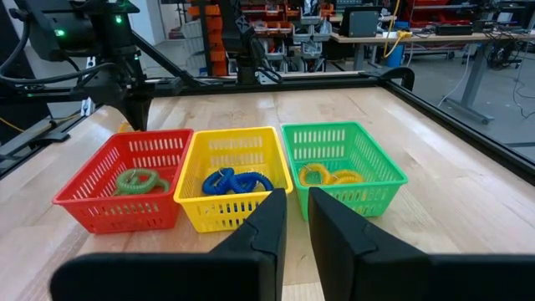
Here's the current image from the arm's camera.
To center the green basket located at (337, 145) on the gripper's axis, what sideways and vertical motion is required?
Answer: right: 85mm / down: 71mm
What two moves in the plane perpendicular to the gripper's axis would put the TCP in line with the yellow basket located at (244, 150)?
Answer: left: 47mm / down: 74mm
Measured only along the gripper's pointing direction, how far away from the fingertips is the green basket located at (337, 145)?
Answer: 274mm
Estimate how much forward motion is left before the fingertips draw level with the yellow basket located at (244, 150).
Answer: 262mm
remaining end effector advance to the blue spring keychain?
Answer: 187mm
